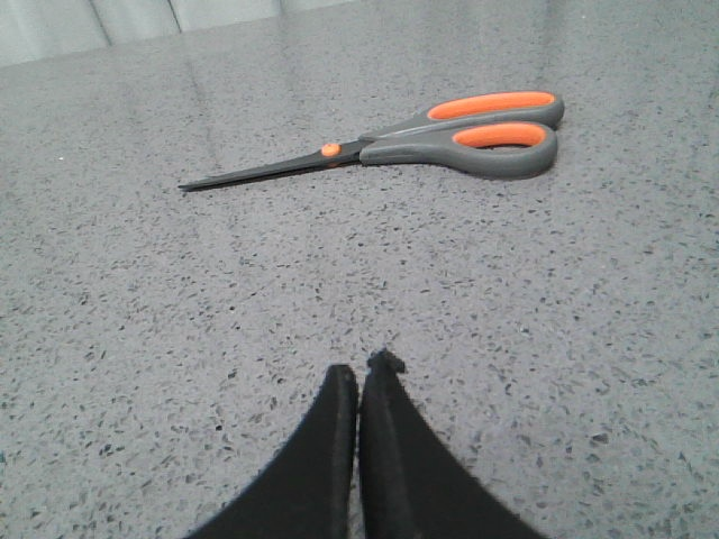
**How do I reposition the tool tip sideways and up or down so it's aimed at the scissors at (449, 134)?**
48mm right, then 28mm up

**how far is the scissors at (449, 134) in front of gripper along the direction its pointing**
182mm

